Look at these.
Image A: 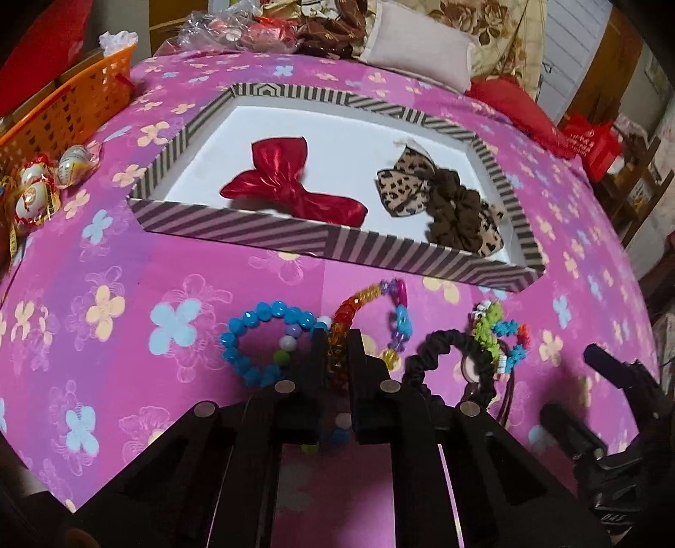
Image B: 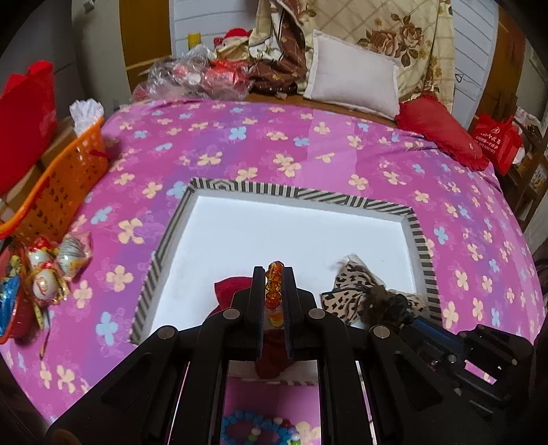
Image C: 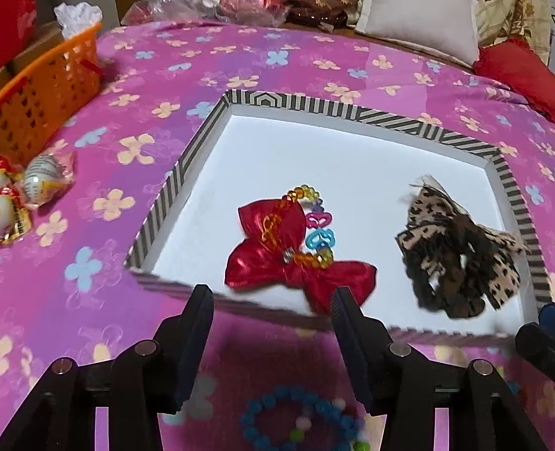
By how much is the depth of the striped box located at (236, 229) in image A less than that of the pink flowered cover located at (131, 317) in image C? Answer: 0.029 m
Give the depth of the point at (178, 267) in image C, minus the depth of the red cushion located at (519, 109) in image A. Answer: -0.317 m
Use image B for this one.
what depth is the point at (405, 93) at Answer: 0.687 m
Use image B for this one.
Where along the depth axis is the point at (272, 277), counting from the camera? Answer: 0.131 m
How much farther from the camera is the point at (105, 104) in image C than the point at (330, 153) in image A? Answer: 0.117 m
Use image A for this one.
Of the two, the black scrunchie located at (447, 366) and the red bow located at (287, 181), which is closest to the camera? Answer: The black scrunchie
